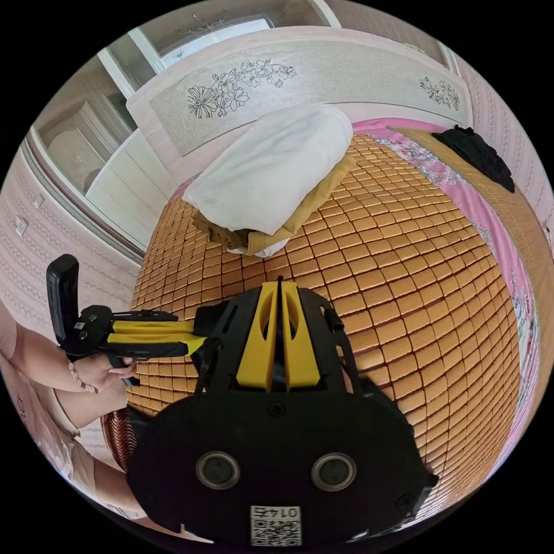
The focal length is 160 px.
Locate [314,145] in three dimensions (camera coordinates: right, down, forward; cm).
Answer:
(5.9, -22.1, 20.1)

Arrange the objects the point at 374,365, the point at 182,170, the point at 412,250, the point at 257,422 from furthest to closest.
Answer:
1. the point at 182,170
2. the point at 412,250
3. the point at 374,365
4. the point at 257,422

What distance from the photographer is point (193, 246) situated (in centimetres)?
38.4

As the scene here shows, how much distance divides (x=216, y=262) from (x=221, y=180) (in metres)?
0.167

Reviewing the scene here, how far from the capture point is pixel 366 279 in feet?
0.748

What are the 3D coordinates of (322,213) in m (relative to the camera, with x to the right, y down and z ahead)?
(0.090, -0.139, 0.303)

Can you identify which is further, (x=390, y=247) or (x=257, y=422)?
(x=390, y=247)

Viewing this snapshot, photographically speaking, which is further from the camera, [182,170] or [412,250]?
[182,170]

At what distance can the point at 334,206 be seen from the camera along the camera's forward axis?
0.306 meters

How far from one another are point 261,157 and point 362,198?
22.3 cm

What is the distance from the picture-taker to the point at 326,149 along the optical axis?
20.4 cm

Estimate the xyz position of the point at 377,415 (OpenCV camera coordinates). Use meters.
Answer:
(0.034, 0.046, 0.039)

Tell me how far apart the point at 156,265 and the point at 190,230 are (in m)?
0.155

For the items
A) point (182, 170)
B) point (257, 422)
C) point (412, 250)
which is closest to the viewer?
point (257, 422)

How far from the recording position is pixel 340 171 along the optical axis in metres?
0.291

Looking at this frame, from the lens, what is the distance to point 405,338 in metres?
0.177

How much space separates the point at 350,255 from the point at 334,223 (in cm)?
7.9

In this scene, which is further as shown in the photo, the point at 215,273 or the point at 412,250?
the point at 215,273

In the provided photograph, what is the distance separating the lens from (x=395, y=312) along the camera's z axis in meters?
0.196

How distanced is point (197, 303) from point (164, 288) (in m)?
0.141

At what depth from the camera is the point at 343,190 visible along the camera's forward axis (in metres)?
0.321

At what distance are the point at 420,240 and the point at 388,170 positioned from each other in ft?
0.810

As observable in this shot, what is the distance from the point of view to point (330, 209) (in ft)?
0.994
